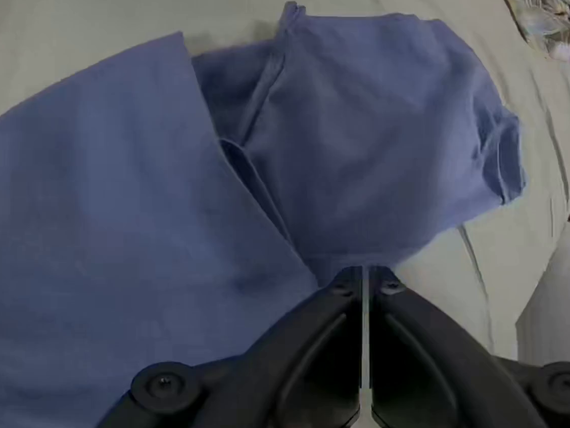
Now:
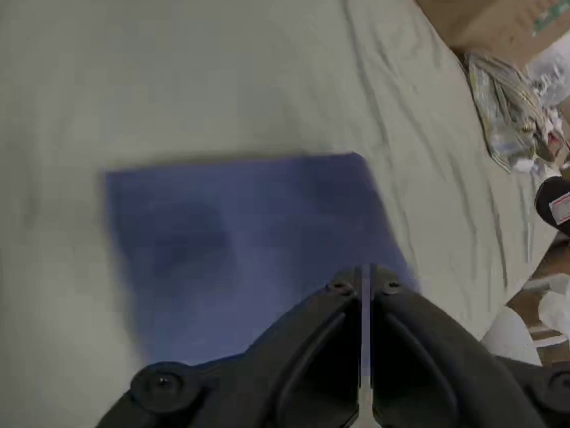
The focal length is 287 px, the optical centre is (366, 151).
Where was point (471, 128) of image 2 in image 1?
[496, 8]
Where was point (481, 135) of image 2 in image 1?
[510, 18]
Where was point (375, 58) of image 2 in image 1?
out of view
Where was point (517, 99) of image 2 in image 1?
out of view
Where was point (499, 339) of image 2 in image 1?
[566, 259]
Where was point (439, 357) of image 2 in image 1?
on the gripper
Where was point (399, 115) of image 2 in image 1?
out of view
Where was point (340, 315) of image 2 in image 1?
on the gripper
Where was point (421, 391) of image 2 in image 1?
on the gripper
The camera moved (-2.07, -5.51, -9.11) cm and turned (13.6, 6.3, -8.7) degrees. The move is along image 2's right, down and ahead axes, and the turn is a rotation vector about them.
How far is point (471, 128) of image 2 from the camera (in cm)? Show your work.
Same point in image 1: (496, 8)
Lens distortion: too large to triangulate
Depth by eye ≈ 57.7 cm
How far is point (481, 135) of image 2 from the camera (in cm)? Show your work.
Same point in image 1: (510, 18)
Lens distortion: too large to triangulate
Depth by eye ≈ 60.0 cm
